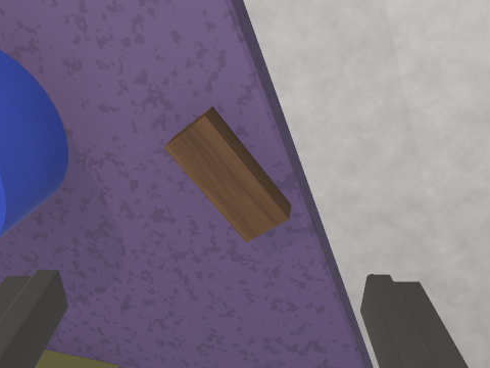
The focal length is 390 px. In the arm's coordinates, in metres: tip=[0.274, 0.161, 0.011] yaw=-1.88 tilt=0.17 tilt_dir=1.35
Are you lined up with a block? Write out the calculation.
Block: pixel (229, 176)
Going straight down, the gripper lands at: (249, 187)
Error right in the image ≈ -0.010 m
Error up in the image ≈ 0.004 m
Image right, in the arm's axes = (cos(yaw), sin(yaw)) = (cos(-1.88), sin(-1.88)) = (-0.304, -0.953)
Image up, in the arm's axes = (-sin(yaw), cos(yaw)) = (0.953, -0.304)
Move = error right × image right + error up × image up = -0.010 × (-0.304, -0.953) + 0.004 × (0.953, -0.304) = (0.007, 0.008) m
Target = tip + move = (0.274, 0.161) + (0.007, 0.008) = (0.281, 0.169) m
Distance to move = √(0.007² + 0.008²) = 0.011 m
Lined up (within 0.02 m)? 0.011 < 0.02, so yes
